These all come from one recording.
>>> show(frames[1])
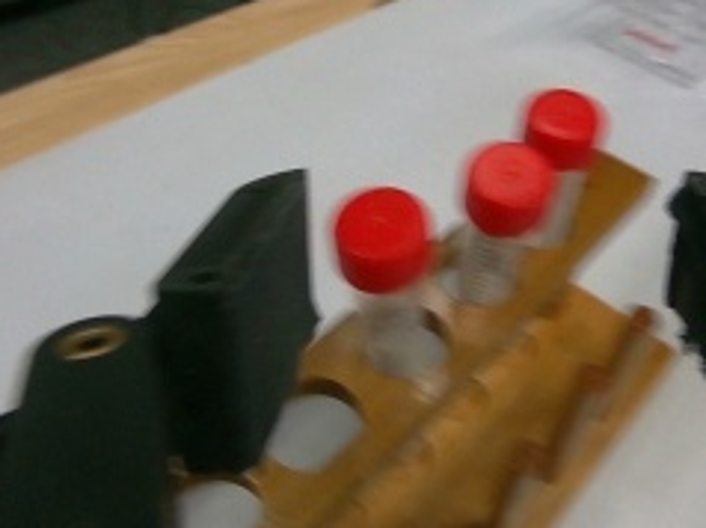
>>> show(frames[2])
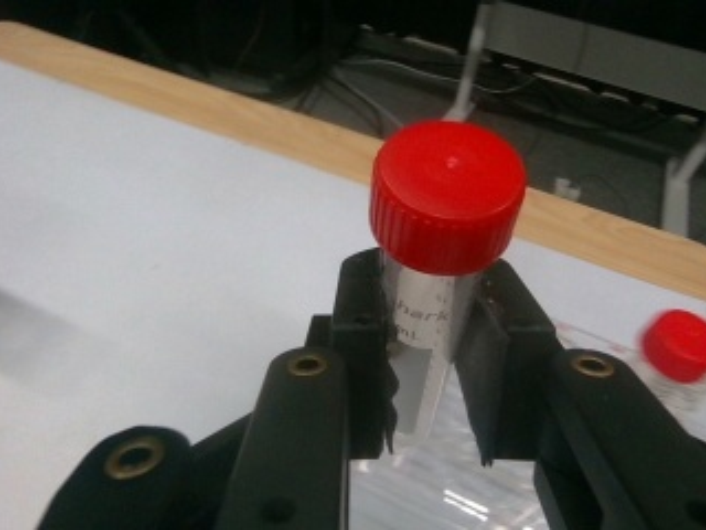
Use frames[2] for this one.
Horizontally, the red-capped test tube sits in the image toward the right.
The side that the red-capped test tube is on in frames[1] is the right.
